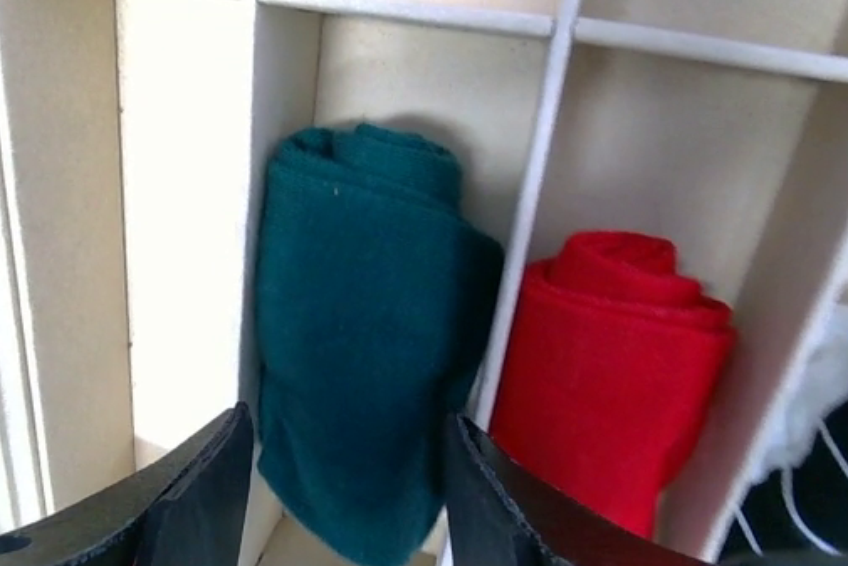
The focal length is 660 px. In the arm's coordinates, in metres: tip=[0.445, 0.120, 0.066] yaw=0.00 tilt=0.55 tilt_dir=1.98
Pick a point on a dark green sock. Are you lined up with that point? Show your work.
Dark green sock: pixel (360, 326)
Where the gripper would land: (347, 425)
Offset right in the picture: about 0.003 m
Offset up in the picture: about 0.024 m
Picture right, in the arm's axes = (cos(yaw), sin(yaw)) = (cos(0.00), sin(0.00)) = (1.000, 0.000)
Picture up, in the arm's axes = (-sin(yaw), cos(yaw)) = (0.000, 1.000)
Move = offset right * picture right + offset up * picture up = 0.003 * (1.000, 0.000) + 0.024 * (0.000, 1.000) = (0.003, 0.024) m
Goal = tip + move = (0.445, 0.120) + (0.003, 0.024) = (0.448, 0.144) m
Length of the move = sqrt(0.003^2 + 0.024^2) = 0.024 m
Lined up (within 0.02 m)? 0.024 >= 0.02, so no
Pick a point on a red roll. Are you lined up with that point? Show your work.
Red roll: pixel (612, 360)
Where the gripper would land: (347, 425)
Offset right in the picture: about 0.054 m
Offset up in the picture: about 0.020 m
Picture right, in the arm's axes = (cos(yaw), sin(yaw)) = (cos(0.00), sin(0.00)) = (1.000, 0.000)
Picture up, in the arm's axes = (-sin(yaw), cos(yaw)) = (0.000, 1.000)
Move = offset right * picture right + offset up * picture up = 0.054 * (1.000, 0.000) + 0.020 * (0.000, 1.000) = (0.054, 0.020) m
Goal = tip + move = (0.445, 0.120) + (0.054, 0.020) = (0.499, 0.140) m
Length of the move = sqrt(0.054^2 + 0.020^2) = 0.058 m
Lined up (within 0.02 m)? 0.058 >= 0.02, so no
